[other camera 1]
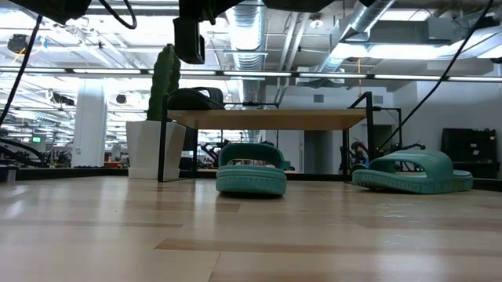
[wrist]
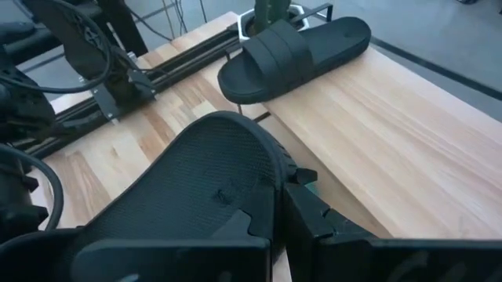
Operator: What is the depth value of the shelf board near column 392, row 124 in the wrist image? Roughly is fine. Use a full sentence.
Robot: The z-distance from the camera to the shelf board near column 392, row 124 in the wrist image is 0.31 m.
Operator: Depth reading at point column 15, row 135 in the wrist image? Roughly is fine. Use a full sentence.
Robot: The camera is separated from point column 15, row 135 in the wrist image by 0.27 m.
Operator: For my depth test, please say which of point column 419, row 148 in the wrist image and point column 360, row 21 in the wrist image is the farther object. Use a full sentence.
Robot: Of point column 419, row 148 in the wrist image and point column 360, row 21 in the wrist image, the one farther from the camera is point column 360, row 21 in the wrist image.
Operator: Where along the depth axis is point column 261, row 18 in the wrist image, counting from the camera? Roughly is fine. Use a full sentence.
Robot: Point column 261, row 18 in the wrist image appears at a camera distance of 0.47 m.
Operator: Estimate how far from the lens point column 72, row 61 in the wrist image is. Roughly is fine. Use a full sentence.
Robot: The camera depth at point column 72, row 61 in the wrist image is 0.46 m.
